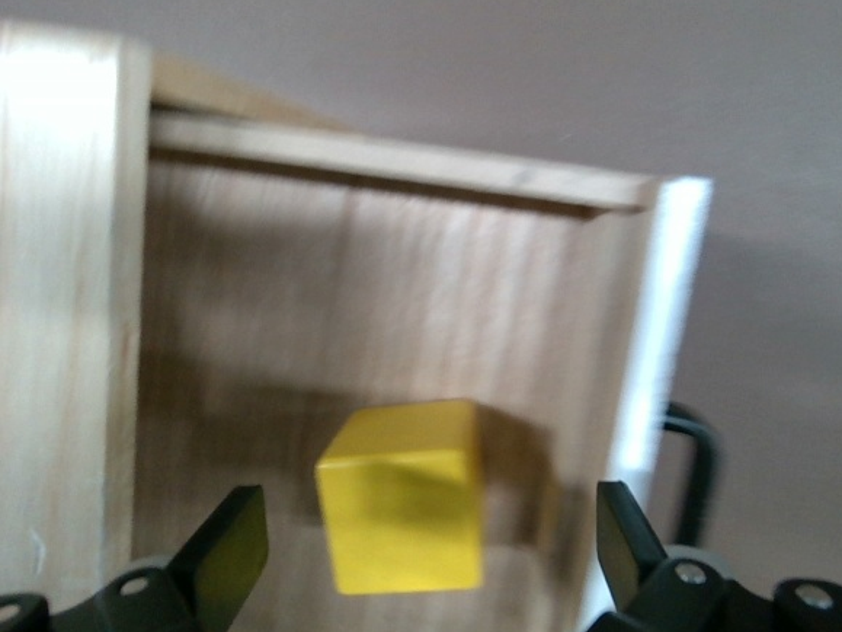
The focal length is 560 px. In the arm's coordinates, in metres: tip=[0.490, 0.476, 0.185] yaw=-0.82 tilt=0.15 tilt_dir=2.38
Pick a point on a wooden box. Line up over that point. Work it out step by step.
Wooden box: pixel (322, 271)
Where the gripper would land: (433, 488)
Gap right in the picture: about -0.050 m
Gap up in the picture: about 0.061 m
Picture right, in the arm's axes = (cos(yaw), sin(yaw)) = (cos(-0.82), sin(-0.82)) = (0.682, -0.731)
Picture up, in the arm's axes = (-sin(yaw), cos(yaw)) = (0.731, 0.682)
Move = gap right * picture right + gap up * picture up = -0.050 * (0.682, -0.731) + 0.061 * (0.731, 0.682) = (0.010, 0.078) m
Target = tip + move = (0.490, 0.476) + (0.010, 0.078) = (0.500, 0.554) m
Length of the move = sqrt(0.010^2 + 0.078^2) = 0.079 m
Lined up already (within 0.02 m)? 0.079 >= 0.02, so no
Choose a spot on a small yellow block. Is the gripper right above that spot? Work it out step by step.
Small yellow block: pixel (399, 474)
Where the gripper would land: (433, 488)
Gap right in the picture: about -0.010 m
Gap up in the picture: about 0.004 m
Picture right, in the arm's axes = (cos(yaw), sin(yaw)) = (cos(-0.82), sin(-0.82)) = (0.682, -0.731)
Picture up, in the arm's axes = (-sin(yaw), cos(yaw)) = (0.731, 0.682)
Move = gap right * picture right + gap up * picture up = -0.010 * (0.682, -0.731) + 0.004 * (0.731, 0.682) = (-0.004, 0.010) m
Target = tip + move = (0.490, 0.476) + (-0.004, 0.010) = (0.486, 0.486) m
Length of the move = sqrt((-0.004)^2 + 0.010^2) = 0.011 m
Lined up (within 0.02 m)? 0.011 < 0.02, so yes
